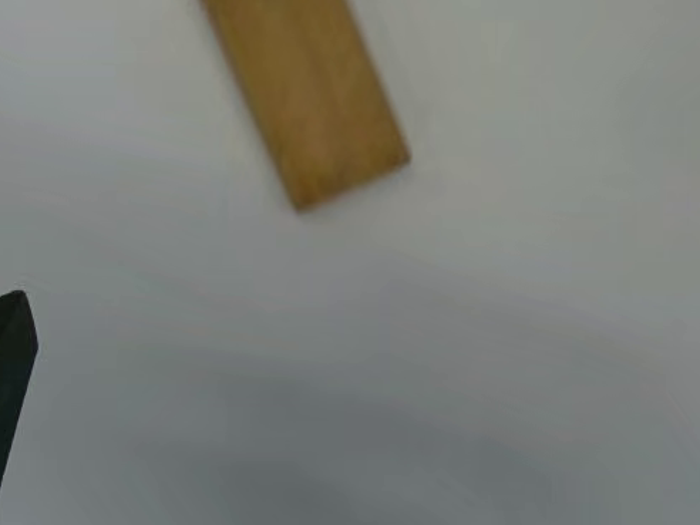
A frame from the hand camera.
How much distance lies between the surface at (606,510) and the surface at (49,218), point to point in meters? 0.177 m.
Tell me how far into the scene the surface at (198,167) sits, measured from the camera. Use meters. 0.245 m.
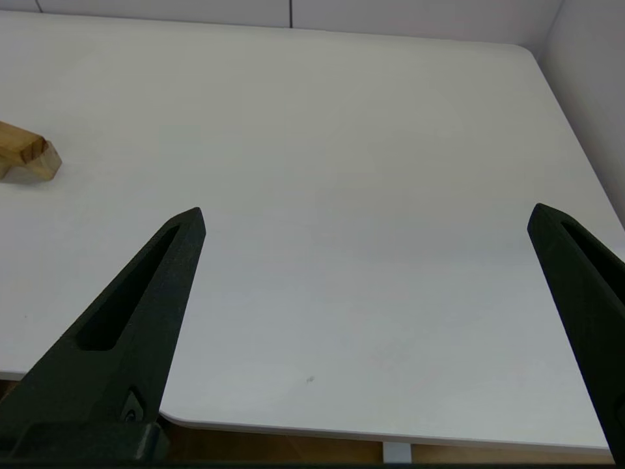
How much distance lies between the surface at (6,176) and the surface at (500,352), point to point in meters? 0.500 m.
Tell me how far into the scene the surface at (500,352) sits, measured from the camera. Use meters. 0.315 m.
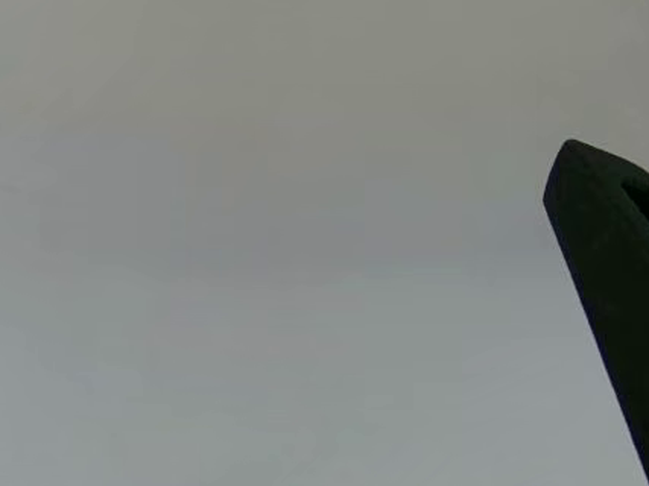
How much distance lies between the surface at (607,210) and the surface at (117,9), point to point in meters? 0.396 m.
Tell me how far into the scene the surface at (318,386) sits, measured from the camera. Use meters. 0.356 m.
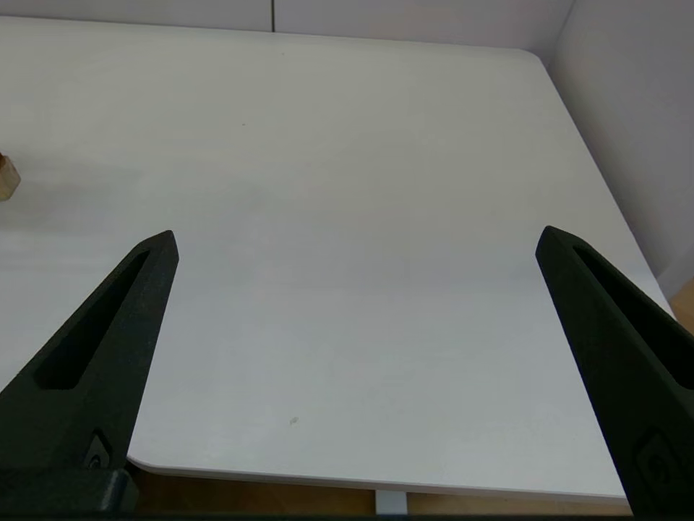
How much distance lies between the surface at (164,139) and the surface at (441,145), point to point in meters? 0.305 m.
Tell me how far into the scene the surface at (617,399) sits, measured from the camera. Use meters. 0.091 m.
